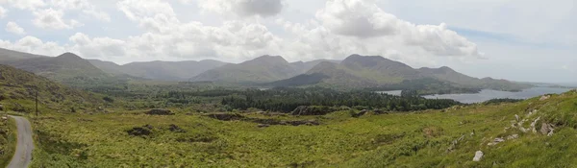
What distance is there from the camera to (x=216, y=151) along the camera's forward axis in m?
66.2

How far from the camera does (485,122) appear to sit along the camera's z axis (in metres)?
58.3

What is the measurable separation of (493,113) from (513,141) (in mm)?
62214

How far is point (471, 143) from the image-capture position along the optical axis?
86.4 ft

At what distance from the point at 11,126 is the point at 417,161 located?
79.5 m

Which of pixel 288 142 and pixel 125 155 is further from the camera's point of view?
pixel 288 142

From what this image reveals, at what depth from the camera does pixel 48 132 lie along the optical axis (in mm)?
68875

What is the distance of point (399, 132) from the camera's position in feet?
232

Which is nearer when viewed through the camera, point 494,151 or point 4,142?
point 494,151

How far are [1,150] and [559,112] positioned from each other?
6787cm

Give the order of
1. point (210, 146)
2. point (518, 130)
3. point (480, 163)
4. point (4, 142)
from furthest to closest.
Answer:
1. point (210, 146)
2. point (4, 142)
3. point (518, 130)
4. point (480, 163)

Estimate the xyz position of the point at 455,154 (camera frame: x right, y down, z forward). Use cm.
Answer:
(1281, 539, 2473)

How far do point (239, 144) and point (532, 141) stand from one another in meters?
59.1

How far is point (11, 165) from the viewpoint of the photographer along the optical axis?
1720 inches

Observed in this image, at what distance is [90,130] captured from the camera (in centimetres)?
7881

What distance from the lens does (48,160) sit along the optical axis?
156 ft

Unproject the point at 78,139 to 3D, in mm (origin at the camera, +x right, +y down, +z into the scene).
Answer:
(-43235, 11477, 66312)

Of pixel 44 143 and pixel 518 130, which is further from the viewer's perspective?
pixel 44 143

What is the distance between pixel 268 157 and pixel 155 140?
31.5 m

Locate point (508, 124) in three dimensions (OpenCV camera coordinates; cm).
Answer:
(2352, 432, 3450)

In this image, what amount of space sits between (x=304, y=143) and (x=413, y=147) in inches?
1528

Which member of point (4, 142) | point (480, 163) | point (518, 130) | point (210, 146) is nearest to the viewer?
point (480, 163)

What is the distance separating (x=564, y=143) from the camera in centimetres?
1864
